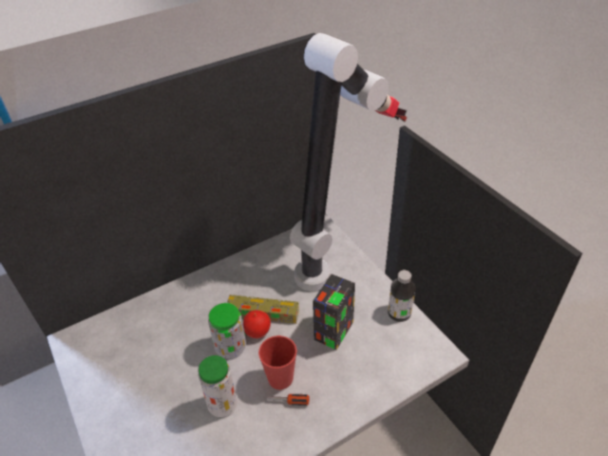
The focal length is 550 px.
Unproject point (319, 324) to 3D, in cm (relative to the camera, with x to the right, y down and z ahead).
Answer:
(3.7, 22.8, 129.2)

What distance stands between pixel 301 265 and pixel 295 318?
0.153 m

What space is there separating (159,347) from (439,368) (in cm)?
68.0

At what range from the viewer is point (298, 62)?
53.53 inches

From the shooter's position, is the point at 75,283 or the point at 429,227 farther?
the point at 429,227

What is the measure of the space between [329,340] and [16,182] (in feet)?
2.557

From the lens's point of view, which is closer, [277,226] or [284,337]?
[284,337]

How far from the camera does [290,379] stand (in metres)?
1.237

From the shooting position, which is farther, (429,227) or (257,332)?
(429,227)

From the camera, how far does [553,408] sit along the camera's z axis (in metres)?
2.124

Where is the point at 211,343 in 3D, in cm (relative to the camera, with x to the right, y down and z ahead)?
(-22.9, 28.6, 135.4)

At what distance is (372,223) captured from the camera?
291.4 cm

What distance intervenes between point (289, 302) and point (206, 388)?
1.125 feet

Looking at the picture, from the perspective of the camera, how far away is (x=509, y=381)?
5.452 ft

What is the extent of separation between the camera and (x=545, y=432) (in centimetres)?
205.4

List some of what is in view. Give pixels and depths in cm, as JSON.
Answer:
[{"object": "jar", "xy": [227, 330], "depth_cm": 124.4}, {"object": "screwdriver", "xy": [293, 399], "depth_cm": 121.1}, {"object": "box", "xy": [333, 311], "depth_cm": 122.8}, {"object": "cup", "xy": [278, 356], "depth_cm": 126.9}]

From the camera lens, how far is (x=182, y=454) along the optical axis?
1153 millimetres

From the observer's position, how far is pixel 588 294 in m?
2.524
